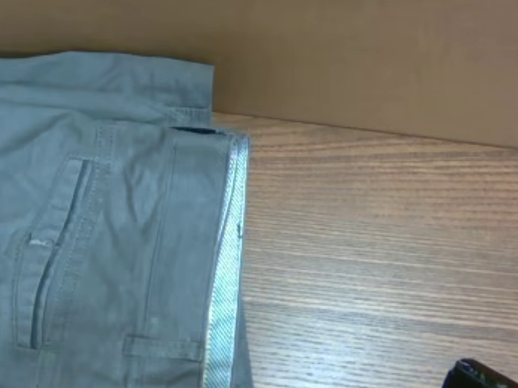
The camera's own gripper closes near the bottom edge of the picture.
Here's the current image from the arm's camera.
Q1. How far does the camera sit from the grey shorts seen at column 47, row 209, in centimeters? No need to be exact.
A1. ~33 centimeters.

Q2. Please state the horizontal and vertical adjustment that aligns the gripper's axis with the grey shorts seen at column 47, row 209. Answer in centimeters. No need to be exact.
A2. Left by 11 centimeters / down by 7 centimeters.

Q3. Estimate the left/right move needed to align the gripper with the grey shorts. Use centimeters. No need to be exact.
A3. Left by 11 centimeters.

